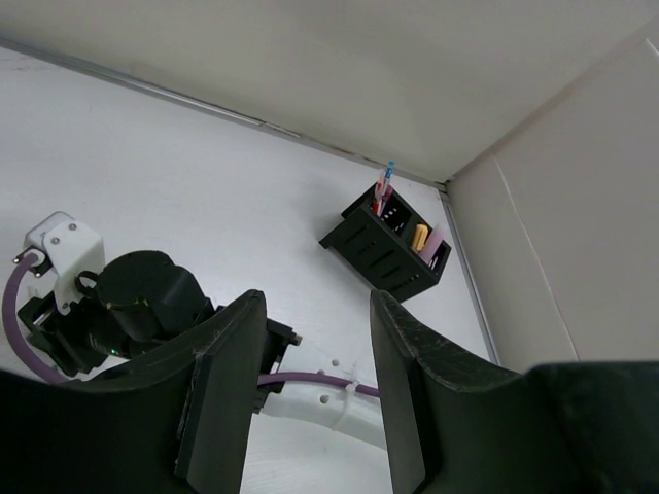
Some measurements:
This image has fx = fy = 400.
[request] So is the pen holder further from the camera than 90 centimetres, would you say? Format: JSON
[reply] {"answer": false}
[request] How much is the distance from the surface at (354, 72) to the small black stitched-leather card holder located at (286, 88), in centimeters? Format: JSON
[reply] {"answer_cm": null}
